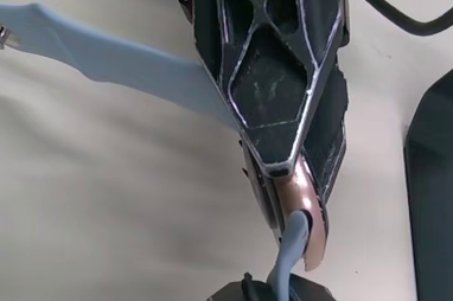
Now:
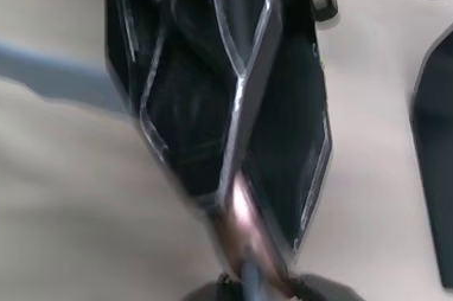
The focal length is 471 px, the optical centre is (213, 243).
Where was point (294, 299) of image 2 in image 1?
on the gripper
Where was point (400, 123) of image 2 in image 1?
[394, 152]
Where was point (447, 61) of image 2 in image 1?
[443, 101]
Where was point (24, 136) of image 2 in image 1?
[56, 118]
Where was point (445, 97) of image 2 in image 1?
[437, 134]
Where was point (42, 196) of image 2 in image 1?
[68, 174]
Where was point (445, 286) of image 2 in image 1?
out of view
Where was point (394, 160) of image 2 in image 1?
[386, 185]
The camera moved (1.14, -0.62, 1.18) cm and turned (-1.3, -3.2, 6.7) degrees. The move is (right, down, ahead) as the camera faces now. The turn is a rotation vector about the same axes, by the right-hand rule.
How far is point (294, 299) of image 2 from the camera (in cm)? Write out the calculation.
Match in image 1: it moves with the camera, so can't triangulate
Depth by eye ≈ 8.9 cm
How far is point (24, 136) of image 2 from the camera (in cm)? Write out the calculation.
Match in image 1: (56, 118)
Lens distortion: small
Without the rotation = (56, 118) rotated by (1.3, 3.2, -6.7) degrees = (70, 126)
Disparity in x = 70 − 24 = 46 px
Pixels from centre = 70 − 213 = -143 px
Depth = (focal length × move right − pixels from centre × move ahead) ÷ disparity = (471 × 1.14 − (-143) × 1.18) ÷ 46 = (536.94 − (-168.74)) ÷ 46 = 705.68 ÷ 46 = 15.3 cm
